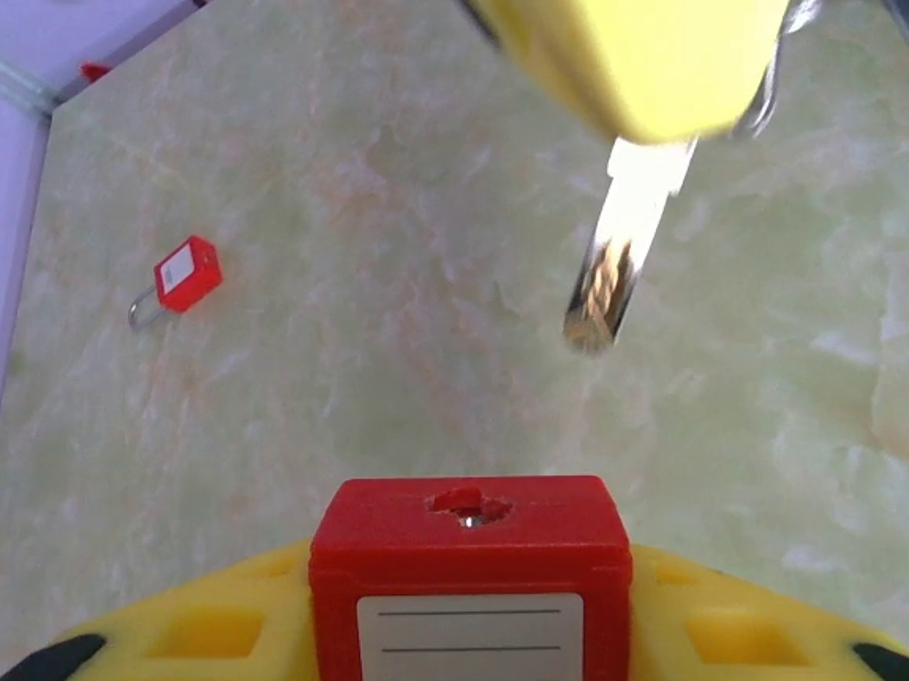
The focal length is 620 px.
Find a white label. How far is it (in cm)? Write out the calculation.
Location: (443, 658)
Edges: (361, 658), (580, 658)
Size in pixels = 580 − 361 = 219 px
Real size ≈ 2.6 cm
Depth = focal length × real size / size in pixels = 620 × 2.6 / 219 = 7.4 cm
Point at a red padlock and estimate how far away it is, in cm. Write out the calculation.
Location: (187, 275)
Edges: (155, 266), (190, 306)
Size in pixels = √((190 − 155)² + (306 − 266)²) = 53 px
Real size ≈ 4.2 cm
Depth = focal length × real size / size in pixels = 620 × 4.2 / 53 = 49.1 cm
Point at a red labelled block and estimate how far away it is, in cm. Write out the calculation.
Location: (506, 571)
Edges: (313, 598), (628, 598)
Size in pixels = 628 − 313 = 315 px
Real size ≈ 3.7 cm
Depth = focal length × real size / size in pixels = 620 × 3.7 / 315 = 7.3 cm
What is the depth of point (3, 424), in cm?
54.1
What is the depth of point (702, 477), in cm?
26.5
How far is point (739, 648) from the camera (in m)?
0.071
